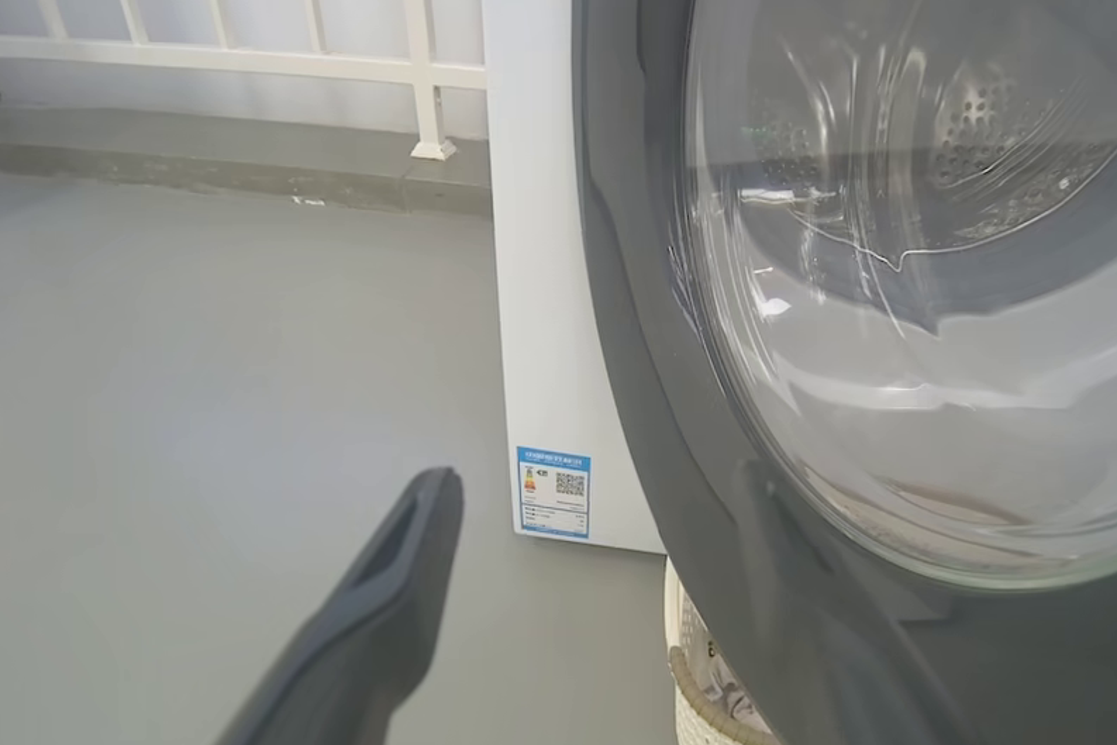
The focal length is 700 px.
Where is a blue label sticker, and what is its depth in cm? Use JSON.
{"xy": [555, 490], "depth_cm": 61.6}
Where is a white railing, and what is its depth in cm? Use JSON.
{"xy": [181, 52], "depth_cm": 124.9}
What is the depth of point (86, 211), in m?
1.250
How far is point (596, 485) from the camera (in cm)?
60.5
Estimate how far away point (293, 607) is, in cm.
60.2
